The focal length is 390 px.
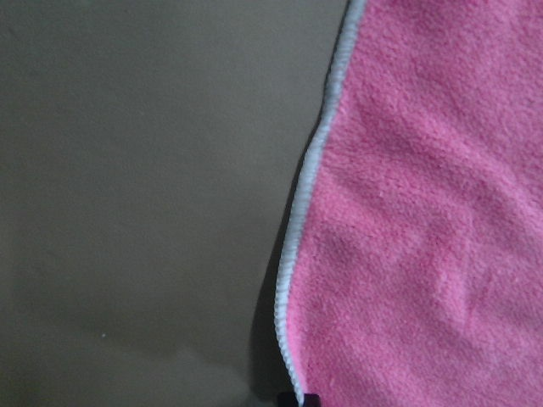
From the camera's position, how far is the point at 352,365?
0.549ft

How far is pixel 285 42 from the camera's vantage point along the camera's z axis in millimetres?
154

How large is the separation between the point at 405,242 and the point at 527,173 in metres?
0.058

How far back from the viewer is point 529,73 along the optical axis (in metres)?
0.159

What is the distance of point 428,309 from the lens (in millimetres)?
168

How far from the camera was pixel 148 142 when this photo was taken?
0.154 m

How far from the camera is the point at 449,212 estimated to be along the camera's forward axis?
164 mm

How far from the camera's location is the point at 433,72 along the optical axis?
6.19 inches

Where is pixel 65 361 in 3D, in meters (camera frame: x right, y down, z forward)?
(-0.085, 0.064, 0.162)

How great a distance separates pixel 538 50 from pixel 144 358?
204mm

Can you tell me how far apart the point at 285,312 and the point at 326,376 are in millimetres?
34

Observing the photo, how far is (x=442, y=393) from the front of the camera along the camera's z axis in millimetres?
174

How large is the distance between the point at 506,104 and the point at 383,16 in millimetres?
62

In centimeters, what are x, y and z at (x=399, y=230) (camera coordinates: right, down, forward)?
(5.3, 1.0, 16.4)

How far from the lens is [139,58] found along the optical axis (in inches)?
5.93

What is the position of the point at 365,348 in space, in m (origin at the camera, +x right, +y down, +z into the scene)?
(0.040, 0.061, 0.167)

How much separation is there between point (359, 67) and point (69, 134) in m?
0.116

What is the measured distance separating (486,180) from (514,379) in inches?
3.63
